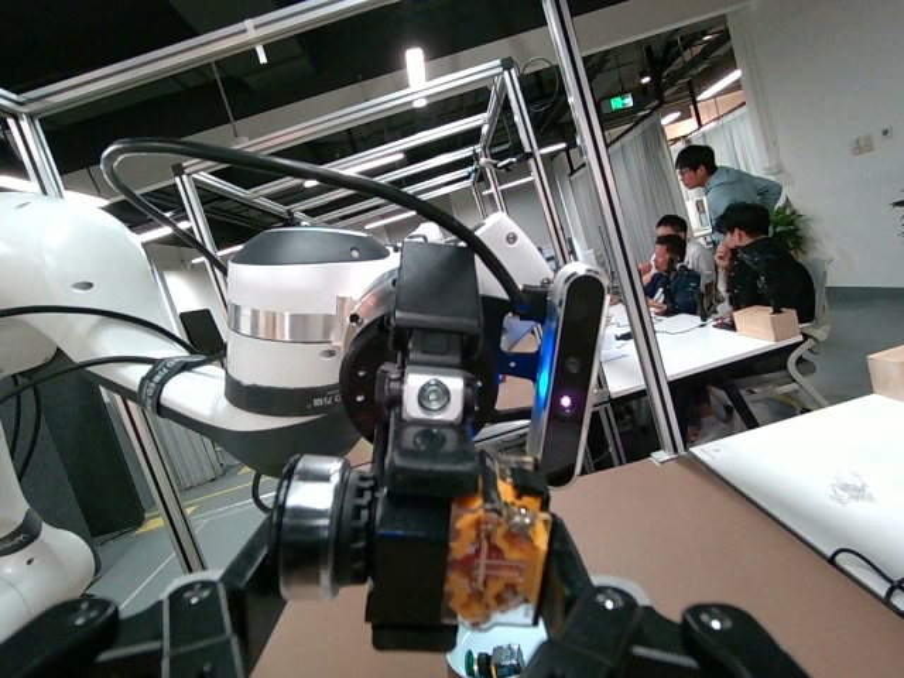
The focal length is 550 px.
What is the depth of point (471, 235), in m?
0.201
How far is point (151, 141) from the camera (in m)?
0.215
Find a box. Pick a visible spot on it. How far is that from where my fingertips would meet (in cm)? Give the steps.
Where the fingertips would meet: pixel (419, 540), depth ≈ 16.4 cm
Box: pixel (754, 321), depth ≈ 202.8 cm
Forward = object depth − fingertip depth = 202.8 − 16.4 = 186.4 cm
Right of the fingertips ≈ 112.9 cm
Down from the fingertips ≈ -13.5 cm
Total distance = √(forward² + right² + down²) = √(186.4² + 112.9² + (-13.5)²) = 218.3 cm
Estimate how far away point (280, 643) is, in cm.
98.2
